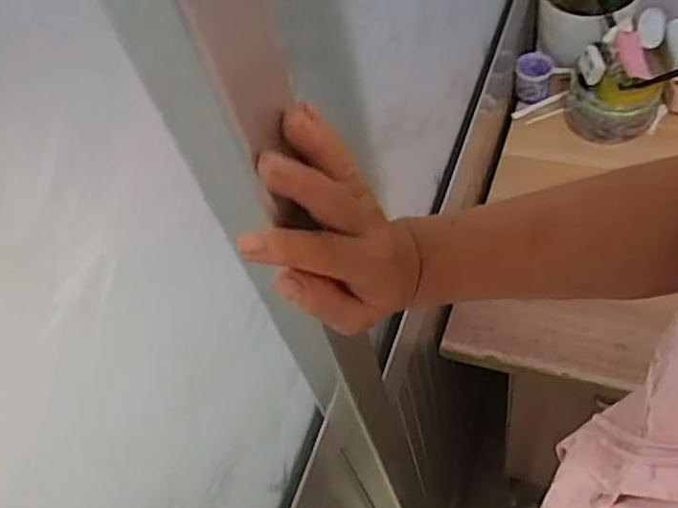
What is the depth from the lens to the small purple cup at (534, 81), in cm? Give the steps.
Edge pixels: (534, 51), (534, 103)
Actual span across the view: about 7.5 cm
Apparent span = 103 - 51 = 52 px
Focal length: about 660 px
Depth = focal length * actual span / apparent span = 660 * 7.5 / 52 = 95.2 cm
